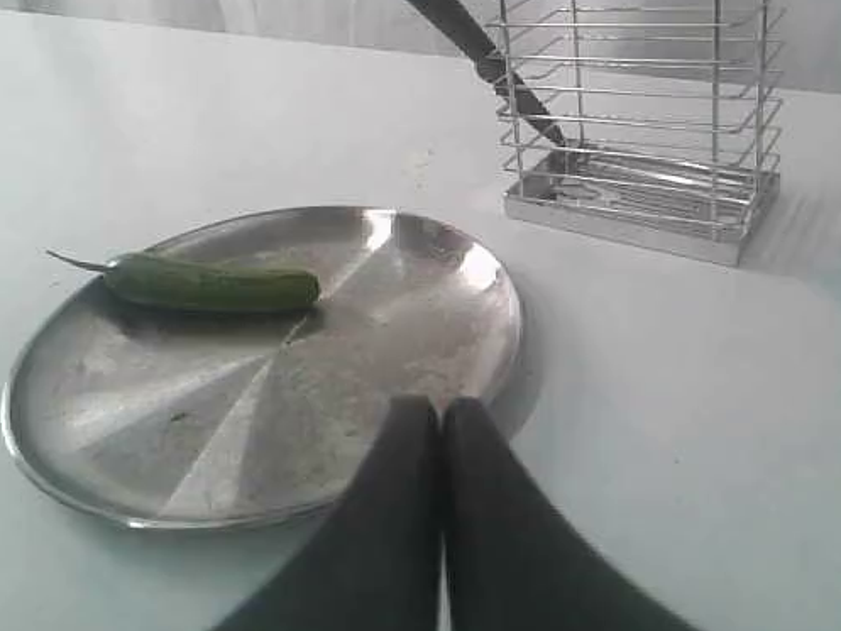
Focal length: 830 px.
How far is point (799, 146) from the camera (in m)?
0.621
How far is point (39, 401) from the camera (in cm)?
41.2
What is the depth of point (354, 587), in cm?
6.9
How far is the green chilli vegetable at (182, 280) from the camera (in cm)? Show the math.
Real size ~ 3.1 cm
Edge pixels: (178, 312), (185, 260)
Apparent size = sqrt((185 - 178)**2 + (312 - 260)**2) = 52 px
Depth = focal length * real size / apparent size = 830 * 3.1 / 52 = 49.5 cm
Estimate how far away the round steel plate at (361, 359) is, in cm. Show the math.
Real size ~ 26.4 cm
Edge pixels: (13, 457), (509, 275)
Apparent size = sqrt((509 - 13)**2 + (457 - 275)**2) = 528 px
Depth = focal length * real size / apparent size = 830 * 26.4 / 528 = 41.5 cm
